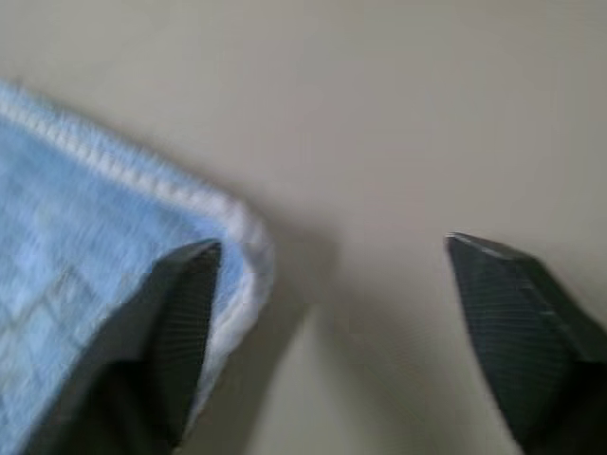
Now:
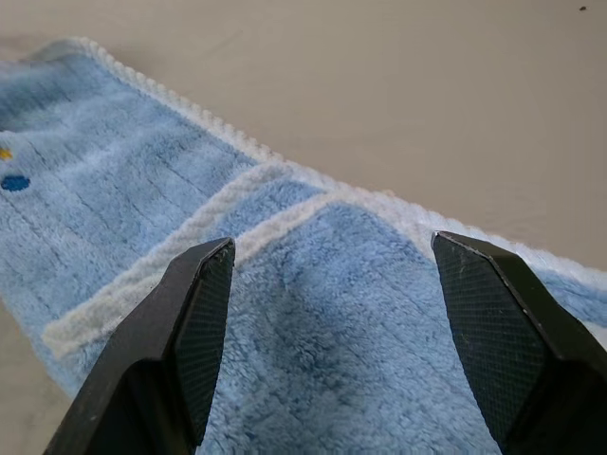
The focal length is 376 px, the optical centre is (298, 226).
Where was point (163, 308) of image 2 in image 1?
on the gripper
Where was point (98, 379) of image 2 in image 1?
on the gripper
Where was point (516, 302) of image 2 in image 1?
on the gripper
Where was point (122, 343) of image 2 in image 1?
on the gripper
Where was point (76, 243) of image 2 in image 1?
out of view
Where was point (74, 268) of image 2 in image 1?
out of view
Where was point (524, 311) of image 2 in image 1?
on the gripper
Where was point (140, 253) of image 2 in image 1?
out of view
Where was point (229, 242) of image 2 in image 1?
on the gripper
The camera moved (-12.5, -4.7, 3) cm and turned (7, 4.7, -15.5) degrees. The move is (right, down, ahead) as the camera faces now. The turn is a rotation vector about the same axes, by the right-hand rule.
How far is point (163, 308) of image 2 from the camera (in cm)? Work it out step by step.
In image 1: it moves with the camera, so can't triangulate
Estimated depth ≈ 6.5 cm
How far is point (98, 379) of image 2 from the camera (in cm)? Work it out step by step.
In image 1: it moves with the camera, so can't triangulate
Estimated depth ≈ 5.5 cm
